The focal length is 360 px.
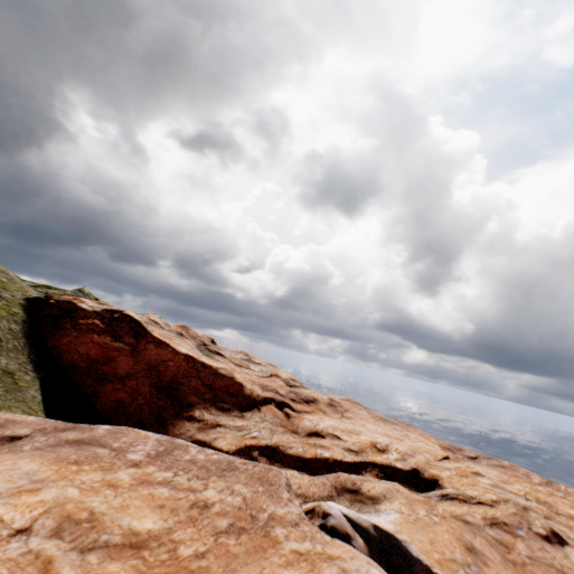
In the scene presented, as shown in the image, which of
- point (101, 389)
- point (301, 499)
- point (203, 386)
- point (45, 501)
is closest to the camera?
point (45, 501)

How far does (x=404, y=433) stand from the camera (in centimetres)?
4415

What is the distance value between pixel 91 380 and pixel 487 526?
109ft

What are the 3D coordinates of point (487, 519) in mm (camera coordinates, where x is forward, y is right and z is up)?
(22821, 13392, -15606)

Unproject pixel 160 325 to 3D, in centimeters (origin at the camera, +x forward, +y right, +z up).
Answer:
(4777, -1627, -516)

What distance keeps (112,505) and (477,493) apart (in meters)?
24.9

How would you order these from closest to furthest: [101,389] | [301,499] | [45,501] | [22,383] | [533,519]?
[45,501] < [301,499] < [533,519] < [22,383] < [101,389]

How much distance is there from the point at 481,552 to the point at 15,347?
36.5 meters

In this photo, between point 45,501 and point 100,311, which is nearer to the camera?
point 45,501

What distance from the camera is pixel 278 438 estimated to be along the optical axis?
111ft

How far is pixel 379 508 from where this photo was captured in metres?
19.0

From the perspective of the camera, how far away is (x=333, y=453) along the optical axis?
29781mm

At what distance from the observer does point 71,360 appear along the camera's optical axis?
3387cm

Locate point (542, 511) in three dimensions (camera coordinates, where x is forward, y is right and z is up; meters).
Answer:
(35.85, 27.05, -23.94)

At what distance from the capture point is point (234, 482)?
1805cm

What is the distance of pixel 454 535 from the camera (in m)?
18.2

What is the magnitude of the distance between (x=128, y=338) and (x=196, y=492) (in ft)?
71.9

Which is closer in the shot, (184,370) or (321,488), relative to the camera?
(321,488)

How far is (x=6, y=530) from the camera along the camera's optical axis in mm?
13434

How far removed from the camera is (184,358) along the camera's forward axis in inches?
1389

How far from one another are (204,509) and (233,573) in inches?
133

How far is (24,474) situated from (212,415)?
18144 millimetres

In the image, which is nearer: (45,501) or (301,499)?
(45,501)
